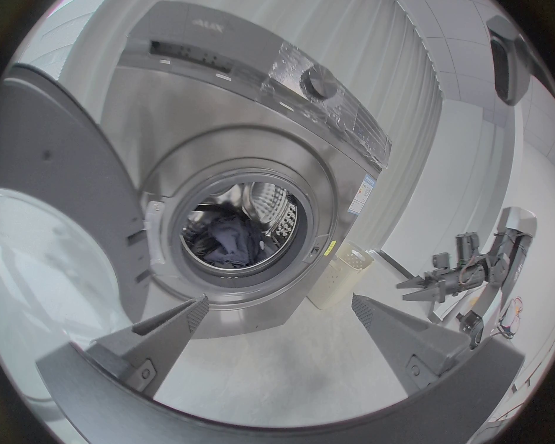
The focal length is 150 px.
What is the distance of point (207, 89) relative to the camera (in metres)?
0.148

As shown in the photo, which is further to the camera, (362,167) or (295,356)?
(295,356)

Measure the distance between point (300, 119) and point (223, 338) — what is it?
728 mm

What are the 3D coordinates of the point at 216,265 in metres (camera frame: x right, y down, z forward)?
(-0.183, 0.130, 0.433)

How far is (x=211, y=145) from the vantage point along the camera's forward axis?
0.641ft

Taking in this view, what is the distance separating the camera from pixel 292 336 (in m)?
0.607

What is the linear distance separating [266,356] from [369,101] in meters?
1.593

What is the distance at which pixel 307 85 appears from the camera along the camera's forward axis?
7.22 inches

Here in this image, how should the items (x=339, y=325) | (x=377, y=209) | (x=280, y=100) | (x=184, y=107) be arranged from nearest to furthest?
(x=184, y=107), (x=280, y=100), (x=339, y=325), (x=377, y=209)

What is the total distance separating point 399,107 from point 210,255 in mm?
1807

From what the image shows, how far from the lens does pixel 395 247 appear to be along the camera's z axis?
201.6 centimetres

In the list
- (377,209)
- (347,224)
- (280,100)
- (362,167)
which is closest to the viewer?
(280,100)

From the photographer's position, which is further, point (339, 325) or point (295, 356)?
point (339, 325)

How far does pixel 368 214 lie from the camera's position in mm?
1502

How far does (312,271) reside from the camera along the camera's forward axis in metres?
0.471

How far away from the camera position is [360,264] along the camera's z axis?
961 mm

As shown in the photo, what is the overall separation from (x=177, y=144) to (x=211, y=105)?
0.231 ft

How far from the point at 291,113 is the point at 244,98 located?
0.075 meters

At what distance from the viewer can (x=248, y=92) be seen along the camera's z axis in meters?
0.168

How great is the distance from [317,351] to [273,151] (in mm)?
813

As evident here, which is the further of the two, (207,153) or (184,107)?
(207,153)

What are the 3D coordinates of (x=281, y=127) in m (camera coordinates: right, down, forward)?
(0.006, -0.147, 0.215)

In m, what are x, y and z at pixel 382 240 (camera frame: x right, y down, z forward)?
(1.633, 0.296, 2.088)
